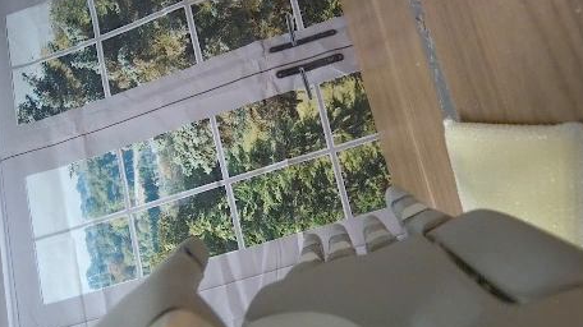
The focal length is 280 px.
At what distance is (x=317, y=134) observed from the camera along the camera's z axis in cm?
52.2

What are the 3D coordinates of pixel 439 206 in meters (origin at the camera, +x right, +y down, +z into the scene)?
(0.164, 0.045, 0.318)

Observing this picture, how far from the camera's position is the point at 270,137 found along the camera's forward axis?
527 millimetres

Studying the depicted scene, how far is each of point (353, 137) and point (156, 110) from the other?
37.9cm

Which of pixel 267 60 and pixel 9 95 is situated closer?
pixel 267 60

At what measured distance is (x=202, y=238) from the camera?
0.513m

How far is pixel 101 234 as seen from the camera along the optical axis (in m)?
0.532

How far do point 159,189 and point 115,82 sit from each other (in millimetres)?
223

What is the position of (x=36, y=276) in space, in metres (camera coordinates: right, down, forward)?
(-0.494, 0.202, 0.530)

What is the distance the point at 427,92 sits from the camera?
276 millimetres

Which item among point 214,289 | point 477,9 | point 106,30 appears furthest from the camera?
point 106,30

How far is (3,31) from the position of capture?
0.619 meters

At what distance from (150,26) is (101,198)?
0.328m

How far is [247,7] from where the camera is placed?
564 mm

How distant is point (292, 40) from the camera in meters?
0.546

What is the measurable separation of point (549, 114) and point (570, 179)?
31 mm

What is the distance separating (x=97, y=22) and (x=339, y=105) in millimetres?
520

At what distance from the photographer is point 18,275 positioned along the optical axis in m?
0.533

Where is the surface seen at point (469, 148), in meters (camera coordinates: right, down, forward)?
(0.119, -0.009, 0.193)

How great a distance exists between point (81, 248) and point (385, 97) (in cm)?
60.0

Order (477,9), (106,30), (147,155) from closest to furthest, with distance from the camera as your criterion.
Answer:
1. (477,9)
2. (147,155)
3. (106,30)

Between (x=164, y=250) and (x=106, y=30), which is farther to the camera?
(x=106, y=30)

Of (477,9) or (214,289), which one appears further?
(214,289)
